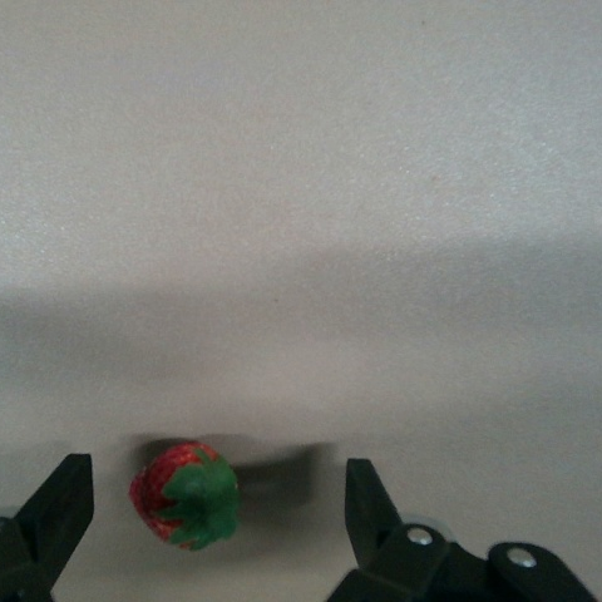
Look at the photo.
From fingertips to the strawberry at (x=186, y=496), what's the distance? The strawberry at (x=186, y=496) is 2.7 centimetres away.
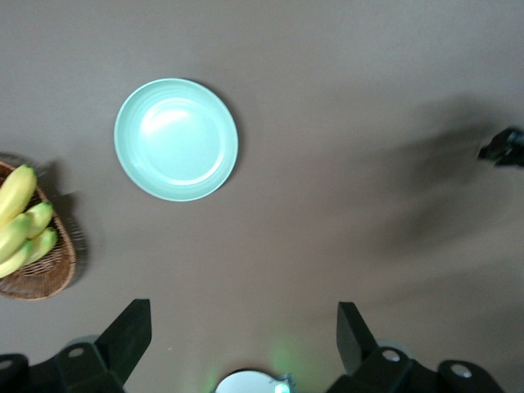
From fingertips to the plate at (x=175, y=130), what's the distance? The plate at (x=175, y=130) is 42.8 centimetres away.
